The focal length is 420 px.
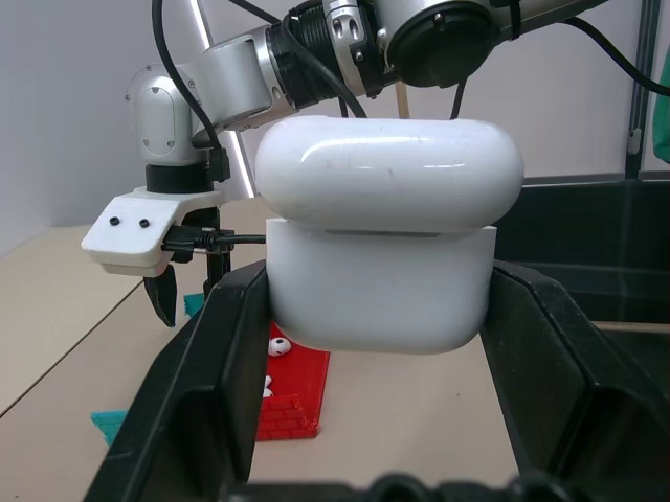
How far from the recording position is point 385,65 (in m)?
0.27

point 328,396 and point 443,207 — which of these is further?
point 328,396

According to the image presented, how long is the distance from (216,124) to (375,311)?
0.24m

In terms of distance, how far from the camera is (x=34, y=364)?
0.37 meters

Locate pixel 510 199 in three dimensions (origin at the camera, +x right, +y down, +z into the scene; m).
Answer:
(0.032, -0.010, 0.075)

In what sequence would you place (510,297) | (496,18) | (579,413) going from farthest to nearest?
(496,18)
(510,297)
(579,413)

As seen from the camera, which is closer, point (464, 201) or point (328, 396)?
point (464, 201)

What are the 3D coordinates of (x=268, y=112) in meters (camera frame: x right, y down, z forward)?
(-0.048, -0.099, 0.292)

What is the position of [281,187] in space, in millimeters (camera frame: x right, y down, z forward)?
(-10, -12, 76)

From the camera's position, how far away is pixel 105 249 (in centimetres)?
23.3

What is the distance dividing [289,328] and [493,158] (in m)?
0.06

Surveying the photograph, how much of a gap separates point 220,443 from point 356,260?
0.04 m

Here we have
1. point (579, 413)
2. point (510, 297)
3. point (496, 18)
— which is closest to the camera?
point (579, 413)

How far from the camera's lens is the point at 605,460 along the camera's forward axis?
0.200ft

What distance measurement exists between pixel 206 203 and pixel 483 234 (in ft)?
0.80

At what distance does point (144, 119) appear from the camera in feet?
0.90

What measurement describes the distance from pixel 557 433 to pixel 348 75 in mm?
252

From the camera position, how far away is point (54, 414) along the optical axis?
0.31 m

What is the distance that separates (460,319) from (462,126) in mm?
39

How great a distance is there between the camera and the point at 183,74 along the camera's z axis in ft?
0.91

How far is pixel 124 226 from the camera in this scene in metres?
0.24

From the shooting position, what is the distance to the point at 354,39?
0.832 feet
